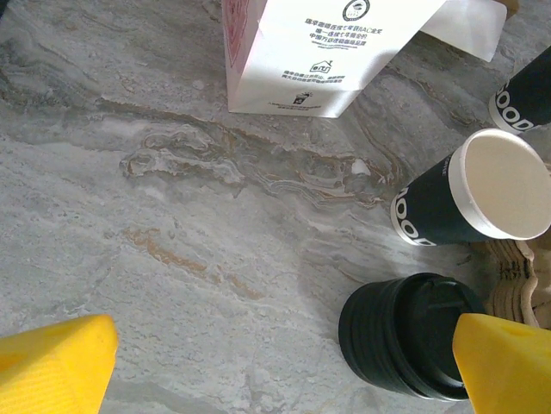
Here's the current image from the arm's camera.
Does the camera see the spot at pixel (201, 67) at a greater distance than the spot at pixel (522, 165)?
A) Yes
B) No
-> A
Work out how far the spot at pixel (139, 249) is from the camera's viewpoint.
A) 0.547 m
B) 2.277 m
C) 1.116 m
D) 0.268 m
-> D
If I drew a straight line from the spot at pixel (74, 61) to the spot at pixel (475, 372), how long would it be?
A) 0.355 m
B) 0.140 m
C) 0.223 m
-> A
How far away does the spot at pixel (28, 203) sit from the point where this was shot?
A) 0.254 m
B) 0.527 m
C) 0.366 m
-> A
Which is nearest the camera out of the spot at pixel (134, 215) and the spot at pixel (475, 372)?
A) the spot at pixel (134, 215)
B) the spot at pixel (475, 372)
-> B
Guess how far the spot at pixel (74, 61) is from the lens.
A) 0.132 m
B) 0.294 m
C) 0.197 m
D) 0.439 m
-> B
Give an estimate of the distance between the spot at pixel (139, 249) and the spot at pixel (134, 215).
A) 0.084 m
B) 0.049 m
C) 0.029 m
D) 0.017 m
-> C
